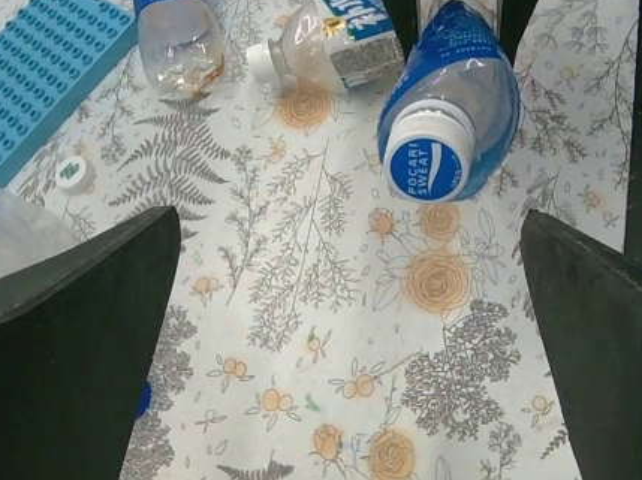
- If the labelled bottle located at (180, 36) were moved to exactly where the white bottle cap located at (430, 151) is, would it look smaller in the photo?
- No.
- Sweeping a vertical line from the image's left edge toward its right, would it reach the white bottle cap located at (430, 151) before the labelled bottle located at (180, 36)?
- No.
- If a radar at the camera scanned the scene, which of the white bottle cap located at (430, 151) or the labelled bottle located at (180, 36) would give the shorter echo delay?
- The white bottle cap.
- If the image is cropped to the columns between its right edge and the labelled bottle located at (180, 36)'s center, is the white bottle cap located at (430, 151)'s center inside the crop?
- Yes.
